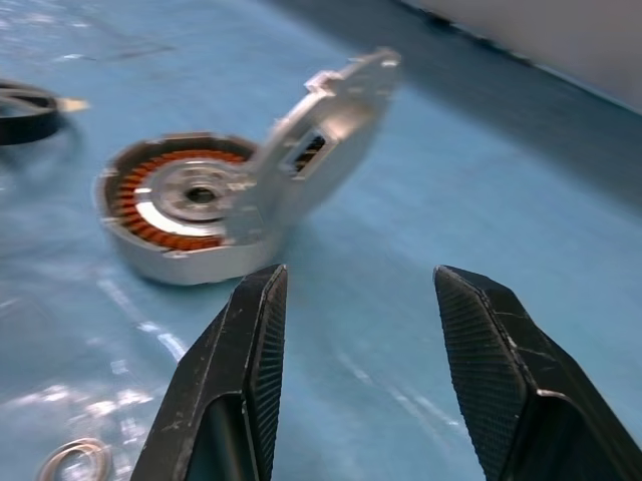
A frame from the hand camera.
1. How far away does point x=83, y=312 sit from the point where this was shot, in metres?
0.173 m.
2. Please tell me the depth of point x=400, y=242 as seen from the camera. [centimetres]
23.5 cm.
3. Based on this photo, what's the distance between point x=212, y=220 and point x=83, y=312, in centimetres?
6.8 cm.
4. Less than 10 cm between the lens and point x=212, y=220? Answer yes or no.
No.
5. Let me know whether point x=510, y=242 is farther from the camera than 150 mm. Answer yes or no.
Yes.
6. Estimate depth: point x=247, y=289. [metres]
0.084 m.
